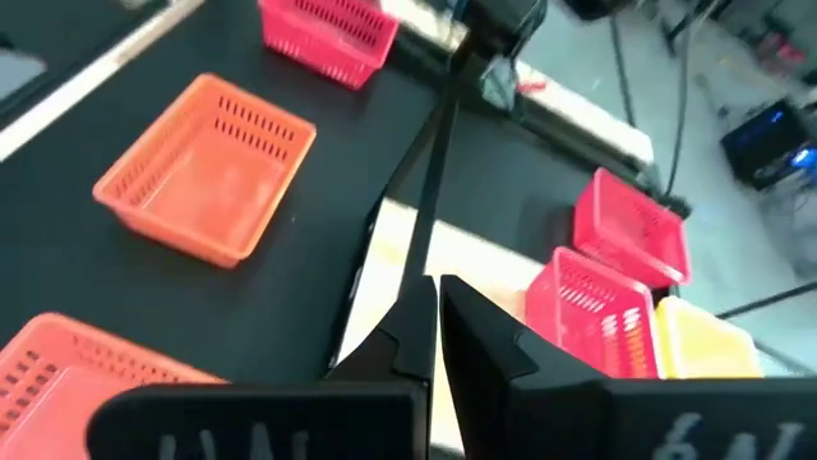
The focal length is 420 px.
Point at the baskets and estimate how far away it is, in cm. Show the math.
Location: (204, 166)
Edges: (160, 242), (243, 90)
Span in pixels = sqrt((243 - 160)^2 + (242 - 90)^2) = 173 px
Real span: about 15.8 cm
Distance = focal length * real span / span in pixels = 420 * 15.8 / 173 = 38.4 cm
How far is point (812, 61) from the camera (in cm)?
420.2
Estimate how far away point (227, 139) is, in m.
0.418
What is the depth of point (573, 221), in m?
0.587
